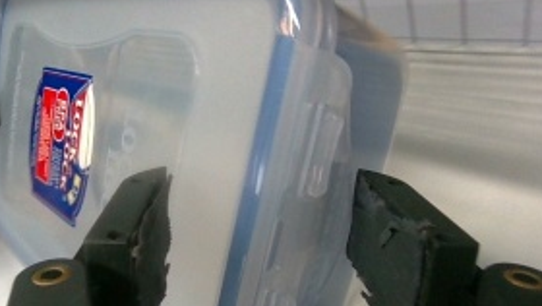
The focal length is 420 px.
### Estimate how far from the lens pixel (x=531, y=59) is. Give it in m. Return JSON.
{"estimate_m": 0.21}

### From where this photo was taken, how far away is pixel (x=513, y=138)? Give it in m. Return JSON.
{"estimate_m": 0.18}

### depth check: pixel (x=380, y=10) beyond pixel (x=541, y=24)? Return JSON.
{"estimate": true}

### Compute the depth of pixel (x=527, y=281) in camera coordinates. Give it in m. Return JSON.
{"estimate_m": 0.07}

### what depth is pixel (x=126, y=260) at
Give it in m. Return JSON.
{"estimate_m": 0.07}

